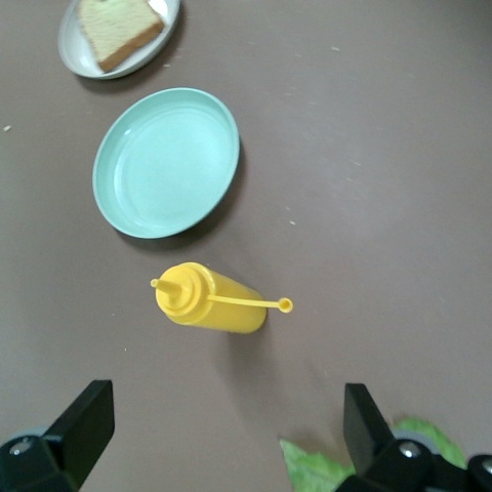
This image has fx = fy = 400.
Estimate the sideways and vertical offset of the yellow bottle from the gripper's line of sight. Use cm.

Correction is 3.3 cm left and 1.1 cm up.

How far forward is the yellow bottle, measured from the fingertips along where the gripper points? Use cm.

Roughly 12.2 cm.

